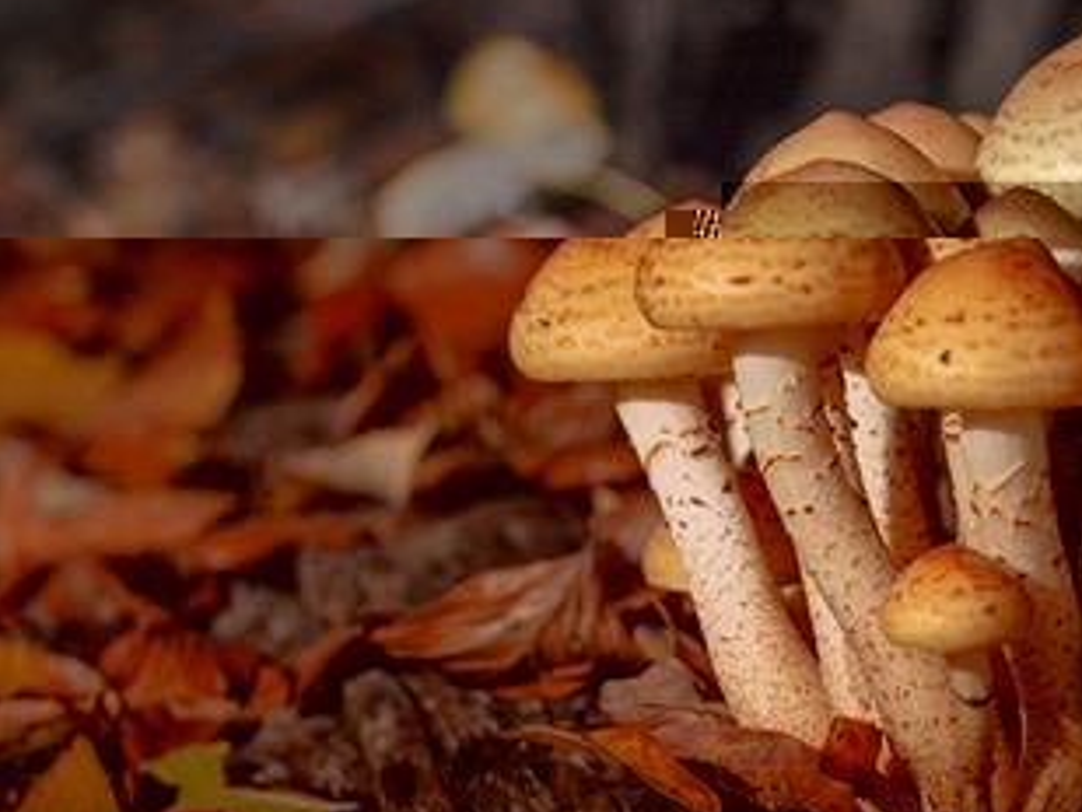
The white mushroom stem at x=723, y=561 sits 20.4 in from the camera.
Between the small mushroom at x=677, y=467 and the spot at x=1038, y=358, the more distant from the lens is the small mushroom at x=677, y=467.
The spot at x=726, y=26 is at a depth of 25.3 in.
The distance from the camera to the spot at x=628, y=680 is 22.5 in.
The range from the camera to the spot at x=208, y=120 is 27.5 in.
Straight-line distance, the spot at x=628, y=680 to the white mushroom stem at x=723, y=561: 2.5 in.
